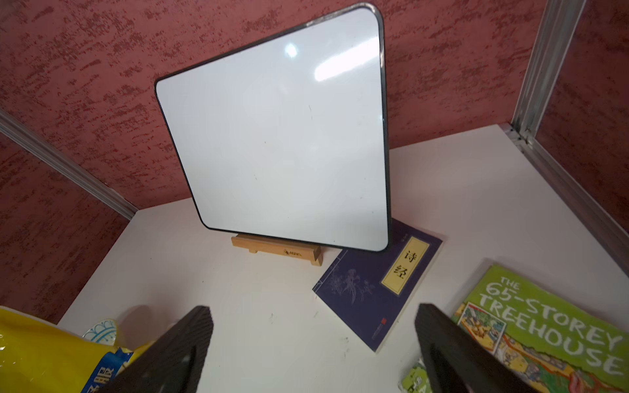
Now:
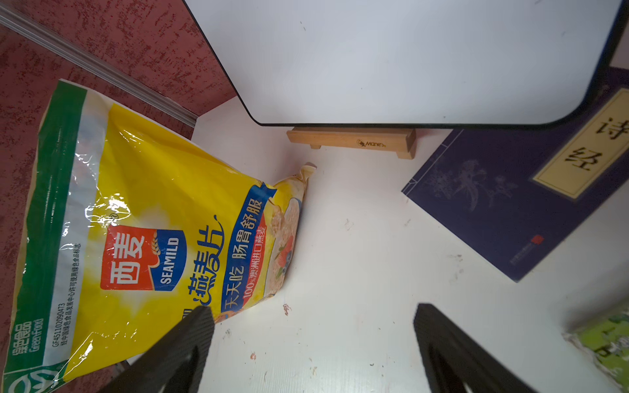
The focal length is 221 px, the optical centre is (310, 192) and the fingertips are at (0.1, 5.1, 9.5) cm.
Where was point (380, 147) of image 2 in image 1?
[299, 256]
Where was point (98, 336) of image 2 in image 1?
out of view
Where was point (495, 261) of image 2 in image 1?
[364, 338]
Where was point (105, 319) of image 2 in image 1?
out of view
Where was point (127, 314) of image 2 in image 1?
out of view
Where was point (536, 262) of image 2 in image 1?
[384, 337]
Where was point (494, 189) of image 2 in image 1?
[364, 288]
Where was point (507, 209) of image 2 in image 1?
[370, 302]
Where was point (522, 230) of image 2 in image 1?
[377, 315]
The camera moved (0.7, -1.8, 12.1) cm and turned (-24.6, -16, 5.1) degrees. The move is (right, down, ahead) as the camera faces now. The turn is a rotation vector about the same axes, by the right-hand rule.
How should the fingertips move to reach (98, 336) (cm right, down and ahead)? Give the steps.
Same point in image 1: out of view, so can't triangulate
Depth ~ 20.2 cm
Right of the camera ~ -19.5 cm
Down from the camera ~ 12.4 cm
Offset = (right, down, depth) - fingertips = (-19.5, 12.4, 20.2) - (0.1, 5.1, 9.5) = (-19.6, 7.3, 10.7) cm
Between the fingers? no
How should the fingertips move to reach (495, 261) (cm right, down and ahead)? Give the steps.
Same point in image 1: (364, 338)
Lens distortion: small
Corrected for the turn = (364, 338) rotated by (24.6, 16, -5.1) degrees = (430, 227)
Shift in x = 430 - 495 = -65 px
Pixels from centre = 430 - 310 = 120 px
Depth = (focal length * move right - pixels from centre * move ahead) / shift = (221 * 0.7 - 120 * 12.1) / (-65) = (154.7 - 1452) / (-65) = -1297.3 / (-65) = 20.0 cm
Right of the camera ~ 16.8 cm
Down from the camera ~ 5.9 cm
Offset = (right, down, depth) - fingertips = (16.8, 5.9, 20.0) - (0.1, 5.1, 9.5) = (16.7, 0.8, 10.5) cm
Between the fingers? no
